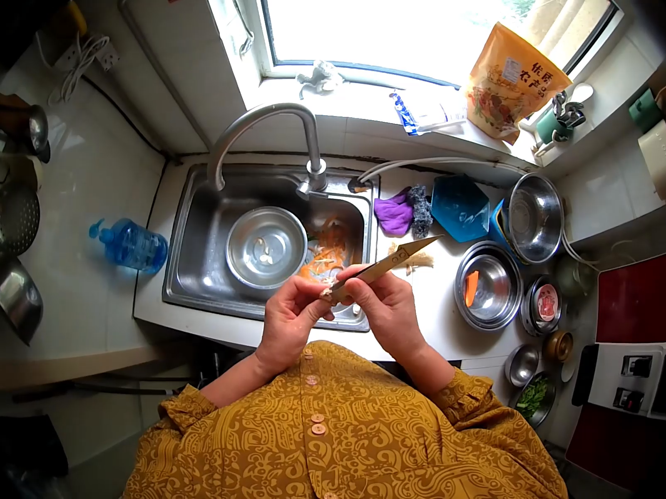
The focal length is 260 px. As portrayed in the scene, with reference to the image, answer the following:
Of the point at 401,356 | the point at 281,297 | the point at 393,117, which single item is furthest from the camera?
the point at 393,117

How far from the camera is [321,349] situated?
45.7 centimetres

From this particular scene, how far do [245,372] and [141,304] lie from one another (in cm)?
58.9

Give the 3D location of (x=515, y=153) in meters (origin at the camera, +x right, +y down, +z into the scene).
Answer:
(0.520, -0.274, 0.550)

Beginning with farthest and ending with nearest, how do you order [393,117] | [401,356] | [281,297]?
[393,117] > [281,297] > [401,356]

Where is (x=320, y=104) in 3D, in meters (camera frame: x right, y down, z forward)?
(-0.029, -0.352, 0.547)

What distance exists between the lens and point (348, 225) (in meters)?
0.822

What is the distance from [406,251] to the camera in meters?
0.264

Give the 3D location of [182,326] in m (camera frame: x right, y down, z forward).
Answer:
(-0.420, 0.216, 0.606)

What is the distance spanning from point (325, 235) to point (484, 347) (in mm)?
630

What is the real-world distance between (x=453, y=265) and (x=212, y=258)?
30.14 inches

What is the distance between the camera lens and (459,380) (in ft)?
0.920

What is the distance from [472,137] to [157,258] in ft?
3.081

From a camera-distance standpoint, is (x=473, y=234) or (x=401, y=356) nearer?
(x=401, y=356)

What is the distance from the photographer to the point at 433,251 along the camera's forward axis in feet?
2.143

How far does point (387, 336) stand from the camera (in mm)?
267

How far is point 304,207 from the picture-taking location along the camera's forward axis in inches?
32.98

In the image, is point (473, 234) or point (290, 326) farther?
point (473, 234)

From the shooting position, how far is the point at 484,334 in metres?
0.637

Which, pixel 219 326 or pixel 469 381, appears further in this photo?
pixel 219 326

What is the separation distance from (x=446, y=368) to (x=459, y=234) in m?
0.456

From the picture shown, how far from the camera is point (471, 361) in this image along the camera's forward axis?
23.65 inches

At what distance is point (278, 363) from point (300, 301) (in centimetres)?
8.7
